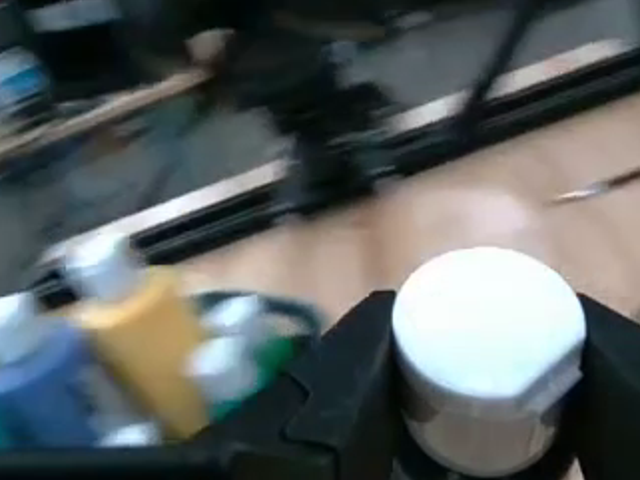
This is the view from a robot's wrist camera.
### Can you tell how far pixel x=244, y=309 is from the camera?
Approximately 0.370 m

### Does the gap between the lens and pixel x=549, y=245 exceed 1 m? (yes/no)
No

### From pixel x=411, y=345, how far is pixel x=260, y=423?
Approximately 0.028 m

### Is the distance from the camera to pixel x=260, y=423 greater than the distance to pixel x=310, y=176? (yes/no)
No

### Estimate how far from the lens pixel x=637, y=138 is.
Approximately 0.538 m

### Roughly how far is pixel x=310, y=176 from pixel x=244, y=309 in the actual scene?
Approximately 0.311 m

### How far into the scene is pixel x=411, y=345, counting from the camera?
Approximately 0.088 m

